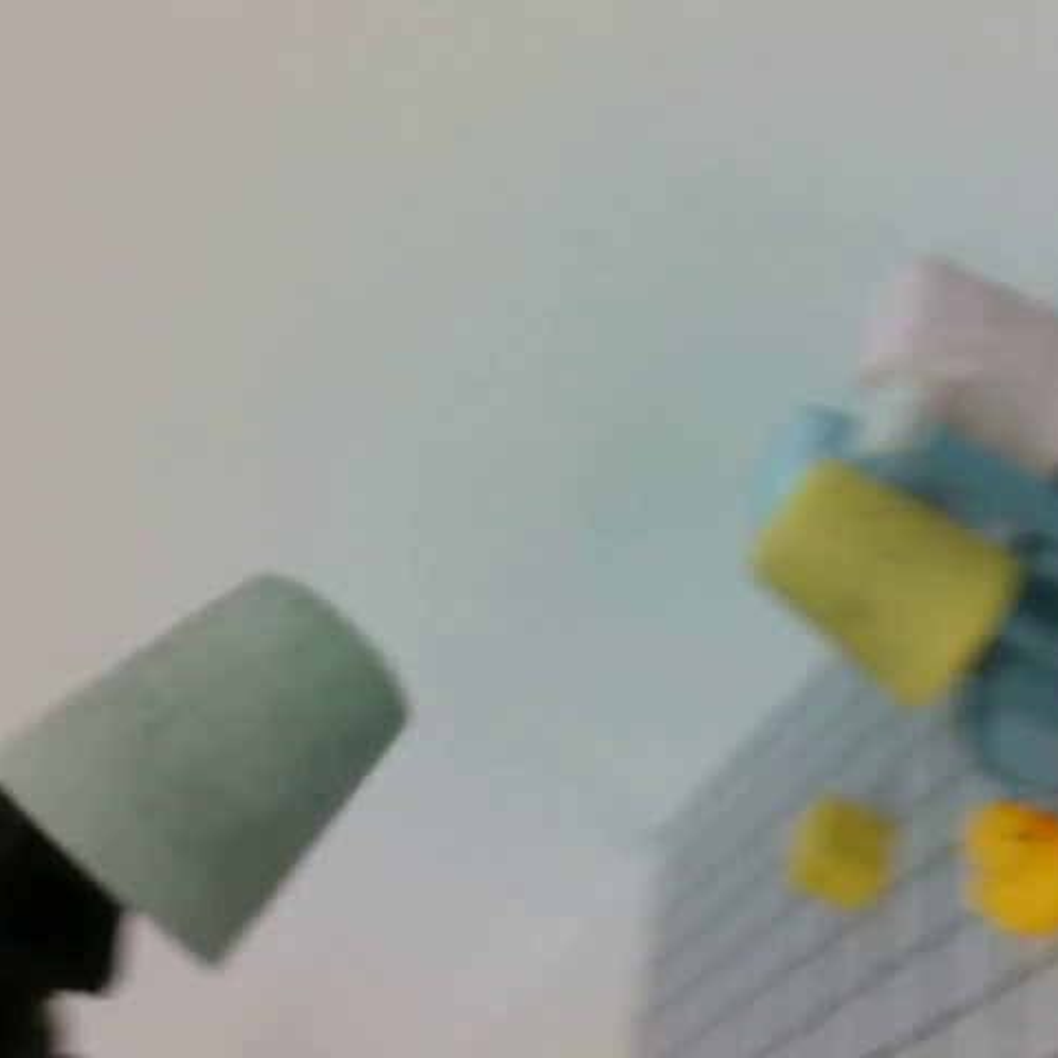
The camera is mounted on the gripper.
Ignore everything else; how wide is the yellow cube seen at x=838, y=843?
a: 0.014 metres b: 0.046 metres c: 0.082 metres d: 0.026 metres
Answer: b
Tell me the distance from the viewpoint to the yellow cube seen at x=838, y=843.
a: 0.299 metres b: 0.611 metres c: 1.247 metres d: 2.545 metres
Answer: b
